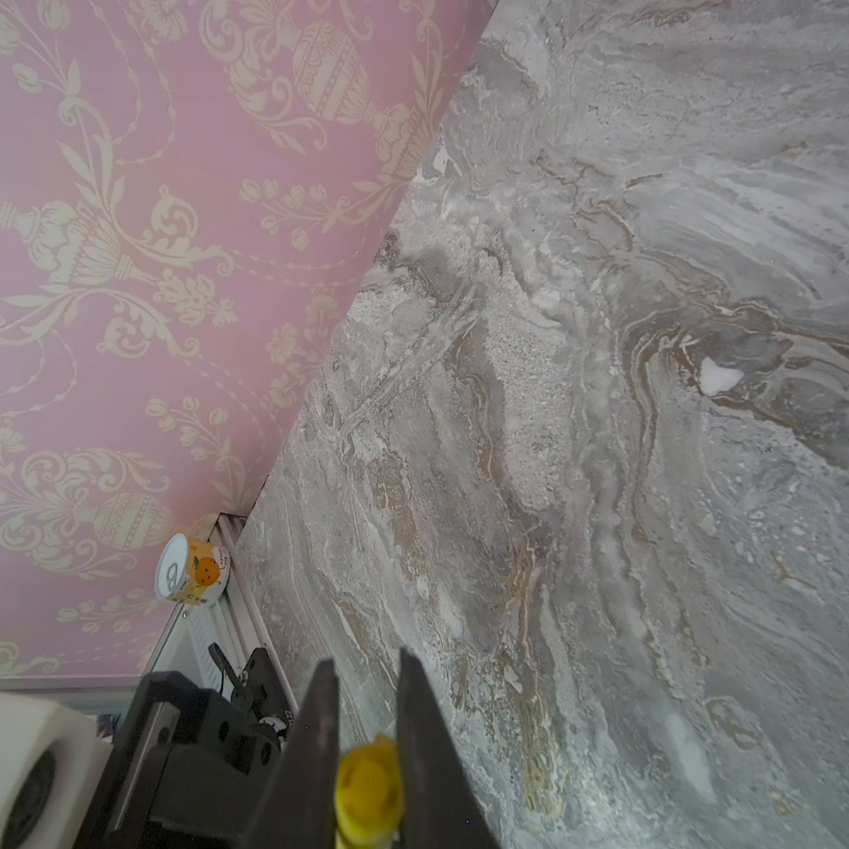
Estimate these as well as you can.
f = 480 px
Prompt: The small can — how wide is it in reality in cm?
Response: approximately 8.9 centimeters

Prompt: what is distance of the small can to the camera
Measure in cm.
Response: approximately 57.9 centimeters

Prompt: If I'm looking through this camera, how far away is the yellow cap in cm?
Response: approximately 8.0 centimeters

